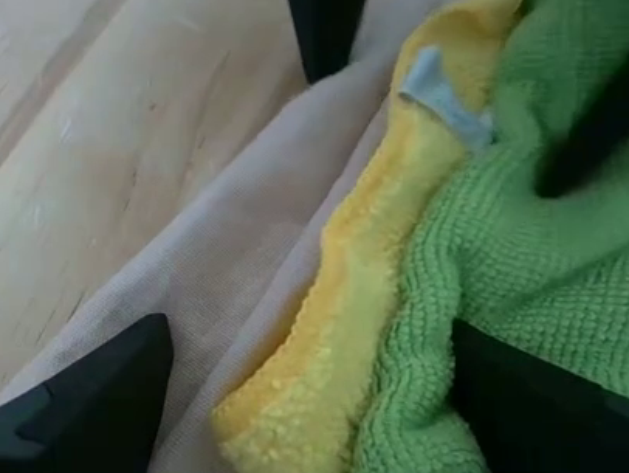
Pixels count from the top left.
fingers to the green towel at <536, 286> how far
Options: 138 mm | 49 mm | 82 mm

49 mm

